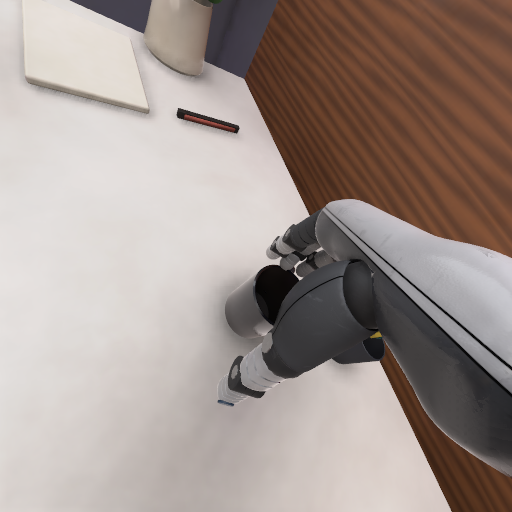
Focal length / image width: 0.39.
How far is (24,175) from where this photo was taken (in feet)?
0.94

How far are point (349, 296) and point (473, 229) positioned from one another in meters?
0.57

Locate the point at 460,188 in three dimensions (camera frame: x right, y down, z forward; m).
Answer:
(0.452, -0.149, 0.476)

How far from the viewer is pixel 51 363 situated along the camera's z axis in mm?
226

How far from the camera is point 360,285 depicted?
0.09m

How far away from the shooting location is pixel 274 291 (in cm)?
36.0

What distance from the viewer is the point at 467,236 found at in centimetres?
47.5

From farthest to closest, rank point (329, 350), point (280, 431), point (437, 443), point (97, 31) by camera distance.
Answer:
1. point (437, 443)
2. point (97, 31)
3. point (280, 431)
4. point (329, 350)

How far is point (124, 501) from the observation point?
0.21 m

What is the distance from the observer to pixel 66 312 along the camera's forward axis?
0.25 metres

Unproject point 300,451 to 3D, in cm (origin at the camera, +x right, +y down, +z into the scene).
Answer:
(6.5, 28.4, 31.3)

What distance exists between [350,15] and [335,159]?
0.39 meters

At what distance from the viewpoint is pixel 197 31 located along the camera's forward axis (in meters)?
0.51

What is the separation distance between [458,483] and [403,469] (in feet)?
1.10

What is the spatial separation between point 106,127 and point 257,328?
1.423 feet

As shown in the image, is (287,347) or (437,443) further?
(437,443)

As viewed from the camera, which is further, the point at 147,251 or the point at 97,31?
the point at 97,31

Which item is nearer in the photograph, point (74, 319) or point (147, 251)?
point (74, 319)

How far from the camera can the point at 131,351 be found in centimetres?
26.4

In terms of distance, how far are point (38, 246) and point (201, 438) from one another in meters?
0.31

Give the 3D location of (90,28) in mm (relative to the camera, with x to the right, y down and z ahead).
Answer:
(-347, -477, 451)

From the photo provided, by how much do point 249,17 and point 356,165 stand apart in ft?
4.44

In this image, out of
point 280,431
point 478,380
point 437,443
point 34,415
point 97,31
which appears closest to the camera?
point 478,380
